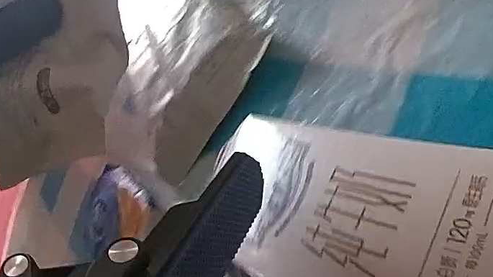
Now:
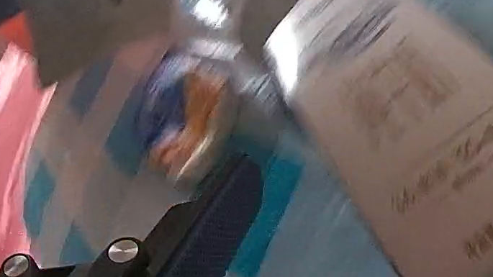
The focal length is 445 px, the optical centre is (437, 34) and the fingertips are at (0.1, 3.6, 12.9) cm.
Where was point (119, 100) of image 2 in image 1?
[77, 200]
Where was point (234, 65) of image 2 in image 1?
[153, 190]
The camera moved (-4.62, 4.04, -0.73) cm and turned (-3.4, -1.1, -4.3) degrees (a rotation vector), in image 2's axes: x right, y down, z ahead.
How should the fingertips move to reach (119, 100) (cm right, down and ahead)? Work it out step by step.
Match in image 1: (77, 200)
Lens distortion: too large to triangulate
Depth by eye ≈ 24.1 cm
Right of the camera ≈ -21.3 cm
Down from the camera ≈ 4.4 cm
From the fingertips = (right, down, depth) − fingertips = (-21.3, 4.4, 24.1) − (0.1, 3.6, 12.9) = (-21.4, 0.8, 11.2) cm
Between the fingers? no
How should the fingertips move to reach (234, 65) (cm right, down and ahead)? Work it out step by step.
Match in image 1: (153, 190)
Lens distortion: too large to triangulate
Depth by eye ≈ 20.8 cm
Right of the camera ≈ -10.3 cm
Down from the camera ≈ 1.6 cm
From the fingertips = (right, down, depth) − fingertips = (-10.3, 1.6, 20.8) − (0.1, 3.6, 12.9) = (-10.4, -2.0, 7.9) cm
Between the fingers? no
